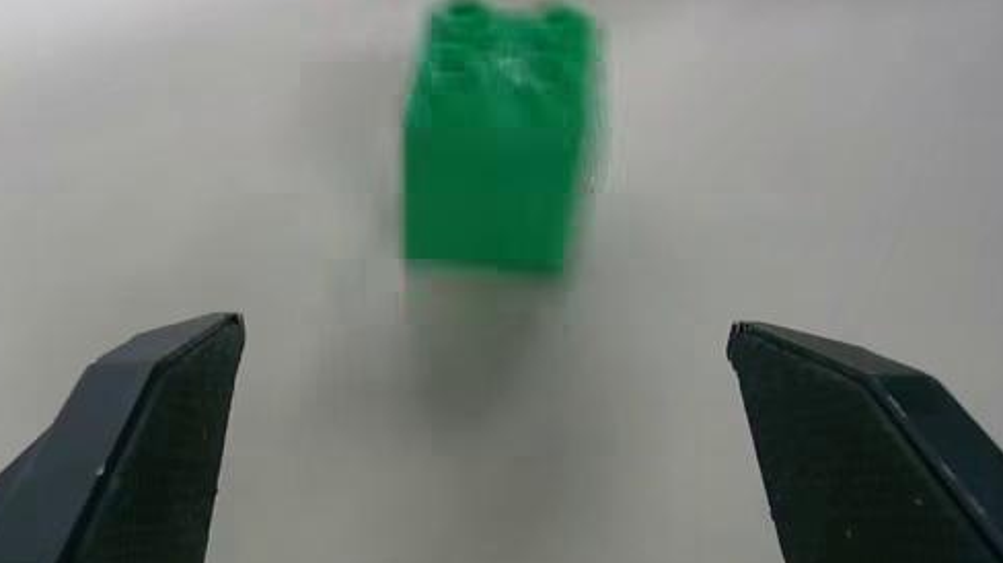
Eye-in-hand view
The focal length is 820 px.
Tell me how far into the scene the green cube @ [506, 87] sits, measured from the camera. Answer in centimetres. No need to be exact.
In camera coordinates, the green cube @ [506, 87] has a depth of 15cm.
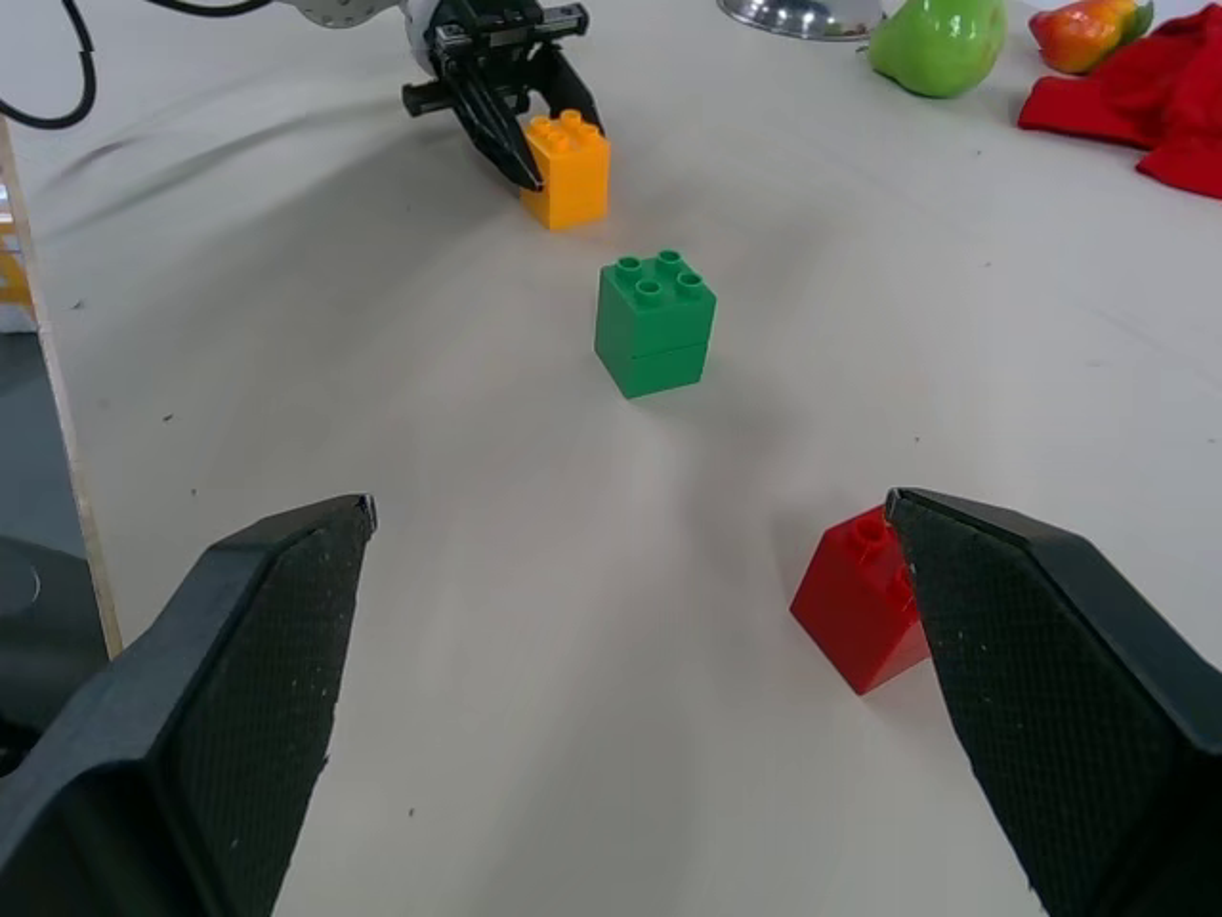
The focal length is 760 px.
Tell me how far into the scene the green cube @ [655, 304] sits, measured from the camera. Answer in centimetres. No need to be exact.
In camera coordinates, the green cube @ [655, 304] has a depth of 26cm.
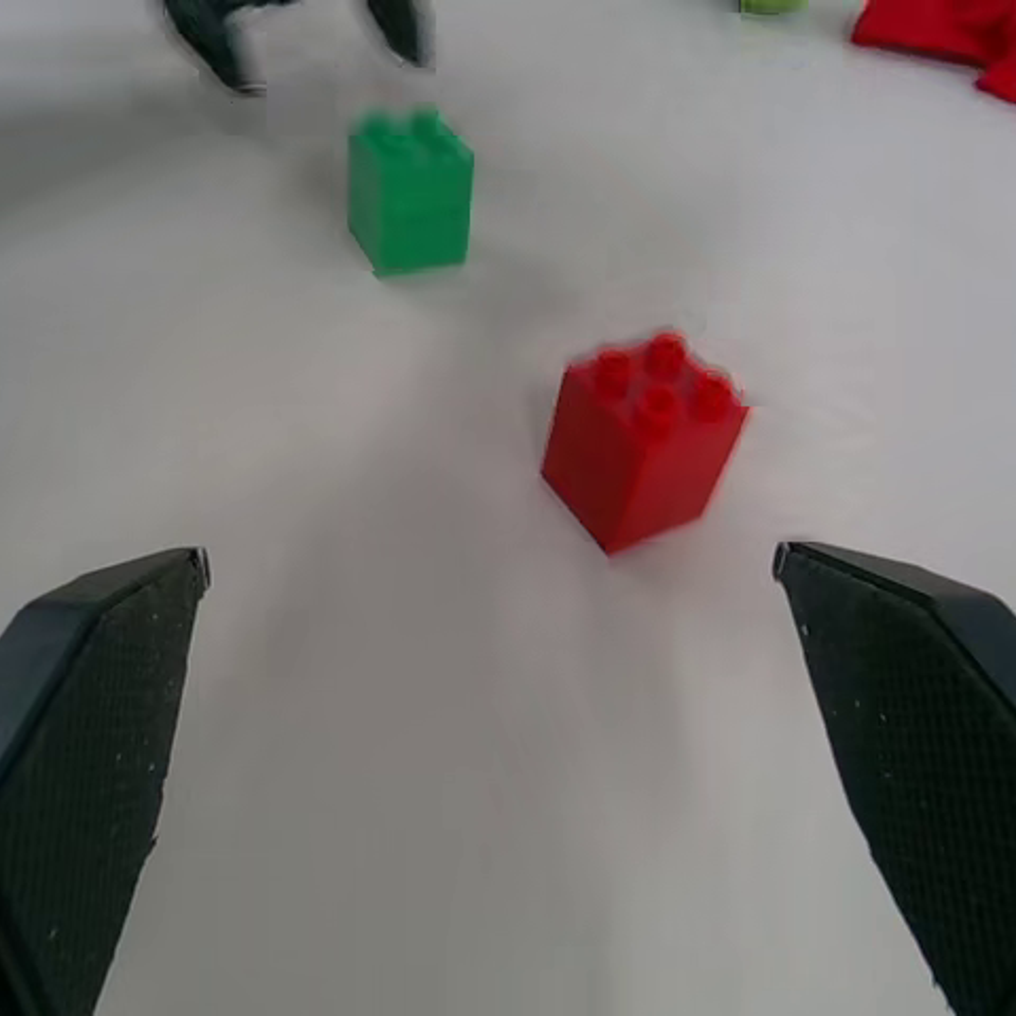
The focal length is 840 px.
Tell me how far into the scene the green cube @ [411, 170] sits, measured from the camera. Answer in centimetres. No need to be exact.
In camera coordinates, the green cube @ [411, 170] has a depth of 25cm.
